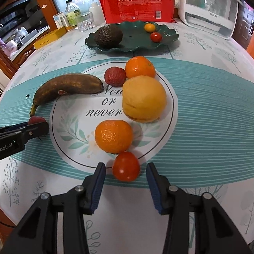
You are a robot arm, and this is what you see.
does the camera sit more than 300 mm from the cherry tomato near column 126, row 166 nope
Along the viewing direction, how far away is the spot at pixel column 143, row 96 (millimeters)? roughly 111 mm
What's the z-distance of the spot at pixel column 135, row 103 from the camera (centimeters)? roughly 11 cm
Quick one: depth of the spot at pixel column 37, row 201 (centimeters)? roughly 5 cm
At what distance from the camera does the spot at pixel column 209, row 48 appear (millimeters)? roughly 230 mm
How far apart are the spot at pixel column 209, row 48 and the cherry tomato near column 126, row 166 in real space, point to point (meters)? roughly 0.39 m
